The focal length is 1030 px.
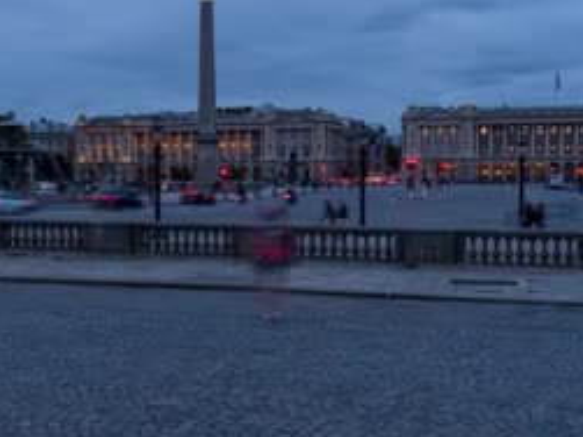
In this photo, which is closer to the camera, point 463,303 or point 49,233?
point 463,303

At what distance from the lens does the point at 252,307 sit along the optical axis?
59.5ft

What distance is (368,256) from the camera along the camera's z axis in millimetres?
26374

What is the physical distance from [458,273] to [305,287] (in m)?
4.59

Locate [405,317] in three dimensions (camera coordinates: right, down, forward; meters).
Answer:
(1.84, 1.62, 17.17)

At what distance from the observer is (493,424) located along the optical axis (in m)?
9.41

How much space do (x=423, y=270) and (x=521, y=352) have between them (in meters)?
10.7

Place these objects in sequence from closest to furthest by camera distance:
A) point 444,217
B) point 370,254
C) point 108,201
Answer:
1. point 370,254
2. point 444,217
3. point 108,201

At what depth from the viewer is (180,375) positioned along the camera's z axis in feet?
37.4

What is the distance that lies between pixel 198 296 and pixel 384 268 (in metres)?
6.17

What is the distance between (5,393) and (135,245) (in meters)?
18.0

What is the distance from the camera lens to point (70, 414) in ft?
30.5

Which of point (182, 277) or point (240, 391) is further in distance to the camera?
point (182, 277)

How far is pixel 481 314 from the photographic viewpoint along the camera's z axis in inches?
697

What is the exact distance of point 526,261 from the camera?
84.1ft

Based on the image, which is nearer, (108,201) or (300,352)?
(300,352)

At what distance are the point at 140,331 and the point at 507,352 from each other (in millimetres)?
5102

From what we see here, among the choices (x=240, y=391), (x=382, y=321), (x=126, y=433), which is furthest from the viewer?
(x=382, y=321)

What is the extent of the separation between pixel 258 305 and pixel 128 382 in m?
7.67

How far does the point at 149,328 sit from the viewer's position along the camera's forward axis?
49.8 ft

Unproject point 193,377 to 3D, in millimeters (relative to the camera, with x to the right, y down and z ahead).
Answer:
(-1072, 1748, 11282)

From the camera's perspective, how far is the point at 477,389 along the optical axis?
11.0m

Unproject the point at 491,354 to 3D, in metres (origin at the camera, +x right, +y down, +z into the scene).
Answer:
(2.51, 1.72, 13.44)
